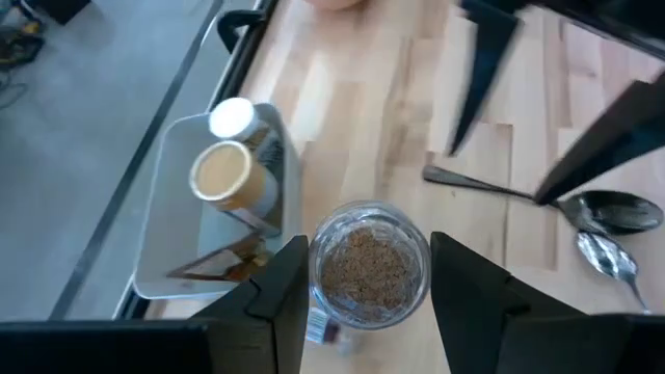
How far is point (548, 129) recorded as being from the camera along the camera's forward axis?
35.7 cm

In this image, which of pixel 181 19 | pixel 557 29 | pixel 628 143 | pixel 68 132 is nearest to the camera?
pixel 628 143

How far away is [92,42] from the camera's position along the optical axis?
2.292 meters

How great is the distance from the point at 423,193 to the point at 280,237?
160 millimetres

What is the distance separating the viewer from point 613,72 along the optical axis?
0.367 m

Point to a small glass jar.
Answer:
[370,267]

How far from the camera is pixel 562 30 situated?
404 mm

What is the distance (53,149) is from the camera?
1.923 metres

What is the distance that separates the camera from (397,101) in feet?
1.367

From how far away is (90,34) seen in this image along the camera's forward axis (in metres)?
2.333

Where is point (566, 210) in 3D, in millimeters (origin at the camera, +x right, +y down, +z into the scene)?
(219, 19, 316)

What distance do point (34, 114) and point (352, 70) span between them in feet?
8.345

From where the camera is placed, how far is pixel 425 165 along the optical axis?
372 millimetres

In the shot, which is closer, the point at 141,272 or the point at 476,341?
the point at 476,341

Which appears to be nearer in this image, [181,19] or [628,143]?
[628,143]

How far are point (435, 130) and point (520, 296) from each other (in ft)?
1.127

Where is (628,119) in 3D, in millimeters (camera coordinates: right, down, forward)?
(124, -30, 141)

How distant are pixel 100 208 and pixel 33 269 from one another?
0.403 m
